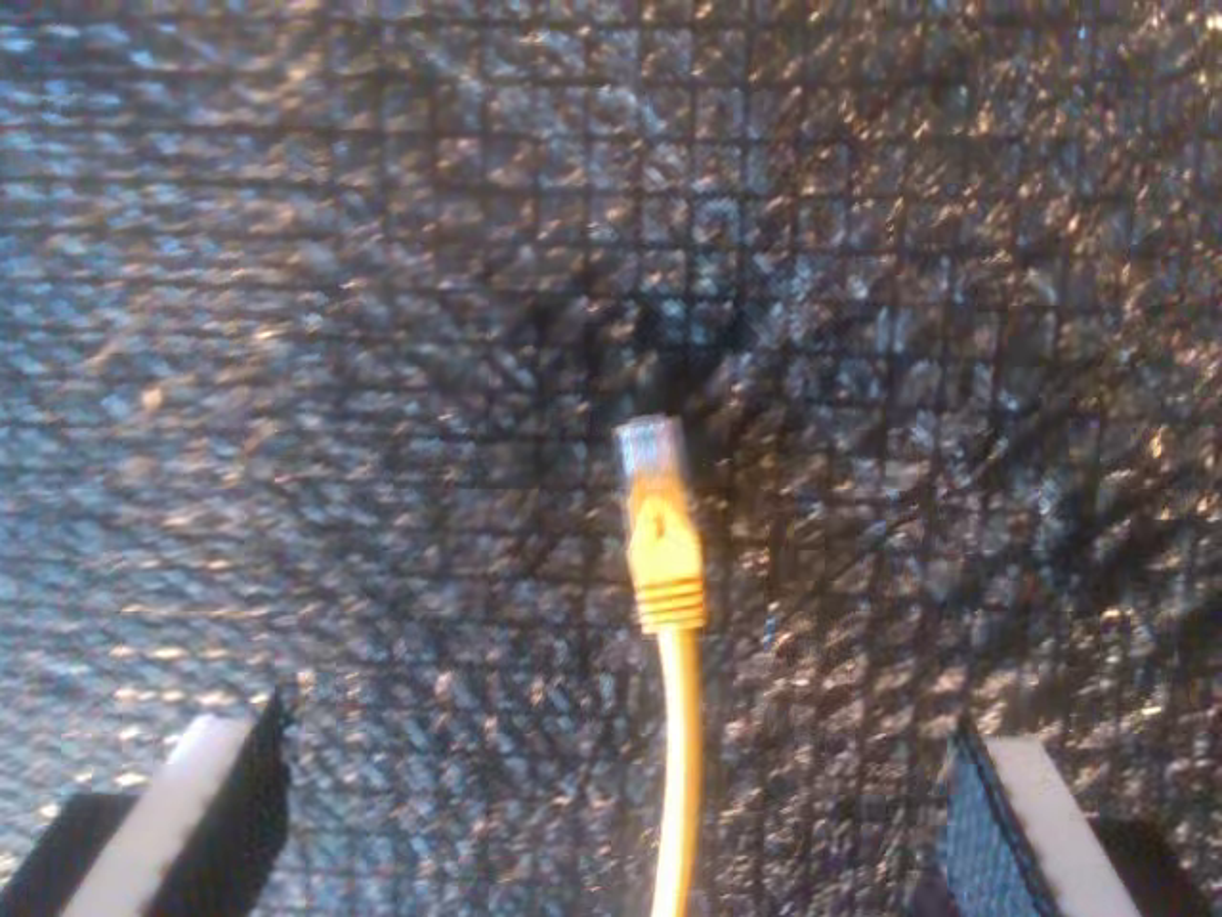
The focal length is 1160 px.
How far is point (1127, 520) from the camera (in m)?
0.201
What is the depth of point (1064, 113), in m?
0.187
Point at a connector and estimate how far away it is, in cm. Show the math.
Pixel: (663, 539)
Edge pixels: (652, 416), (672, 627)
Apparent size = sqrt((672 - 652)**2 + (627 - 416)**2) = 212 px
Actual size ~ 3.7 cm
Distance = focal length * actual size / apparent size = 1160 * 3.7 / 212 = 20.2 cm
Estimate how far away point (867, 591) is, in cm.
21.1
